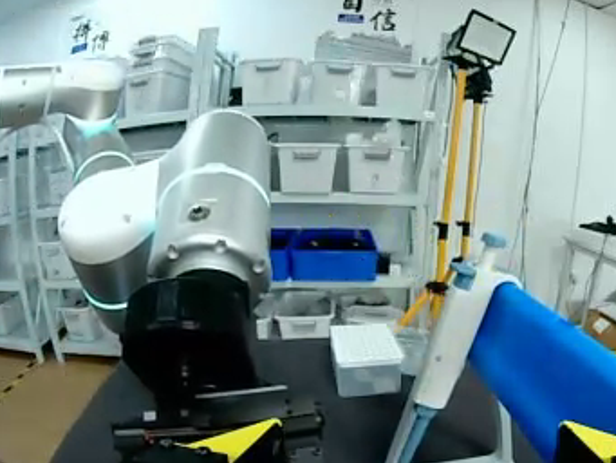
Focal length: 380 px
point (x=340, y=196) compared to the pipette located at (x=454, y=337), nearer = the pipette located at (x=454, y=337)
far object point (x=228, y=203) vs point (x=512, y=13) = point (x=512, y=13)
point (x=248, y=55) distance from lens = 2.243 m
